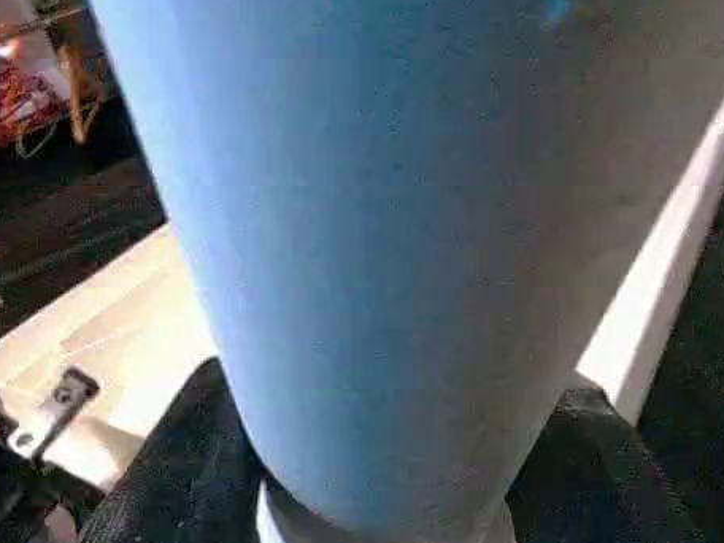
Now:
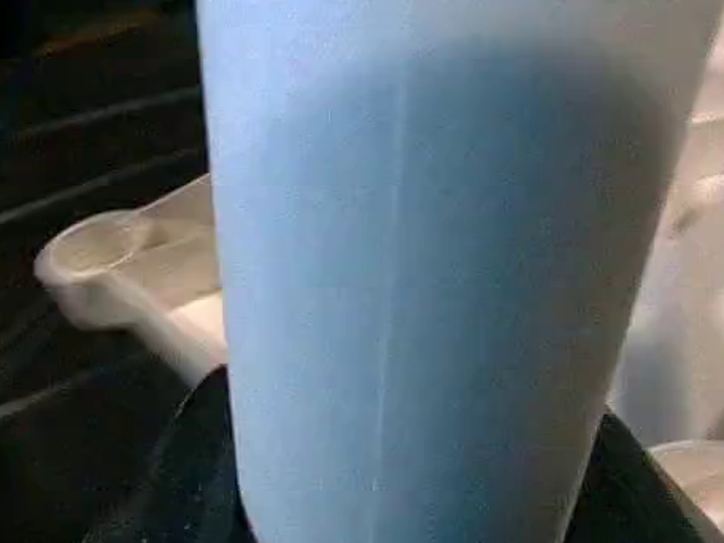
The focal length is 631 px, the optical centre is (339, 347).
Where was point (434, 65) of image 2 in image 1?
out of view
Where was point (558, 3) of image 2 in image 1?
out of view
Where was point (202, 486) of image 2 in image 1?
on the gripper
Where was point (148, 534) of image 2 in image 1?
on the gripper
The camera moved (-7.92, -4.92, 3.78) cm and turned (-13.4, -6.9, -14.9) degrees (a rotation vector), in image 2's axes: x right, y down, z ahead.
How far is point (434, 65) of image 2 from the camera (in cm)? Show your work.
Same point in image 1: out of view, so can't triangulate
Depth by eye ~ 4.0 cm
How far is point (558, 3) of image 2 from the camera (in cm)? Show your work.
Same point in image 1: out of view, so can't triangulate
Depth by eye ~ 3.8 cm
